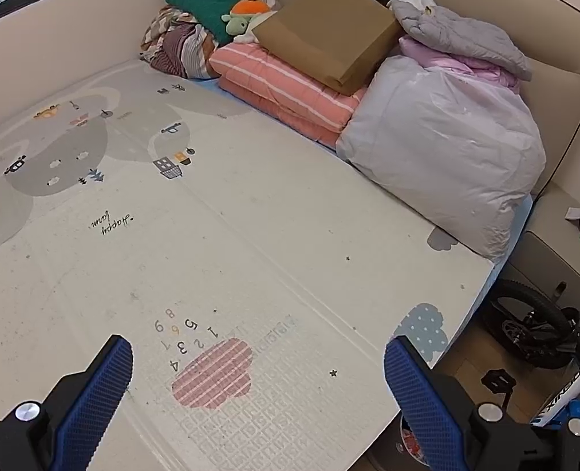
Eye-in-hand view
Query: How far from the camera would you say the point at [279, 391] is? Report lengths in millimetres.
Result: About 566 millimetres
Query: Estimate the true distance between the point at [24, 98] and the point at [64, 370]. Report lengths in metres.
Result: About 1.363 metres
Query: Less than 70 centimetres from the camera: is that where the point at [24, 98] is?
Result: No
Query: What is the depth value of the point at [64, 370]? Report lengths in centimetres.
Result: About 53.8 centimetres
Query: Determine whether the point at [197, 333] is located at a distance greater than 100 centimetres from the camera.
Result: No
